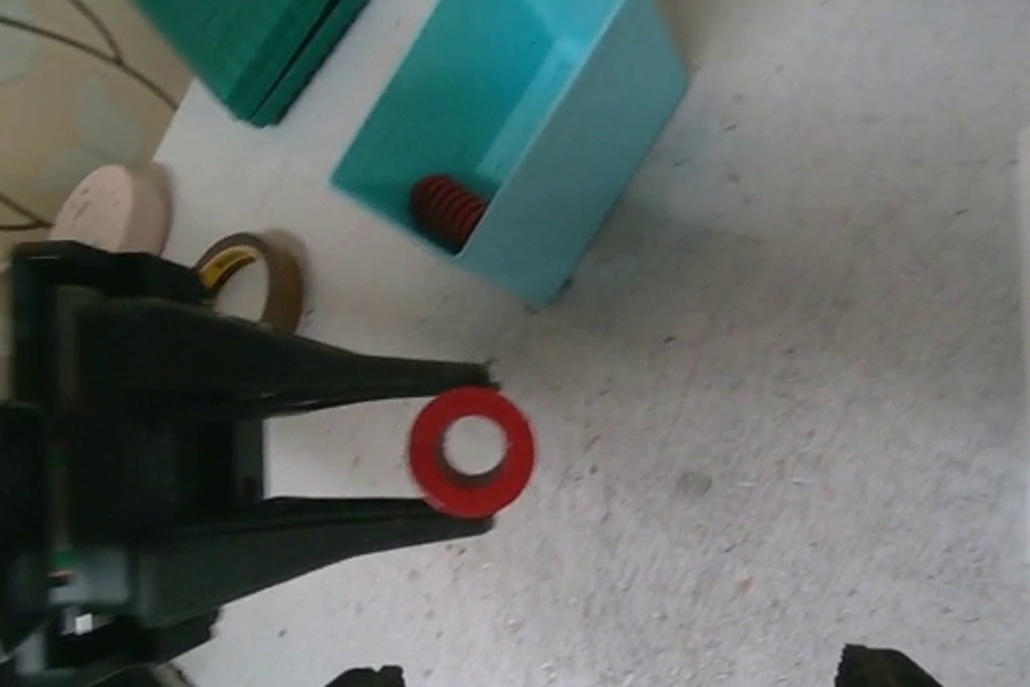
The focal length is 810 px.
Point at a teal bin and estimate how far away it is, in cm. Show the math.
Pixel: (536, 85)
Opposite edges: (420, 34), (635, 166)
Size in the image = sqrt((635 - 420)^2 + (166 - 34)^2) = 252 px
Real size: about 12.3 cm
Depth = focal length * real size / size in the image = 810 * 12.3 / 252 = 39.5 cm
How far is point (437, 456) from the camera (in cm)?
18.6
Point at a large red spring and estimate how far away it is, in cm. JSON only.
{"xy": [445, 205], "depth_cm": 39.6}
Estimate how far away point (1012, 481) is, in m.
0.274
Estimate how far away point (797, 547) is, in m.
0.303
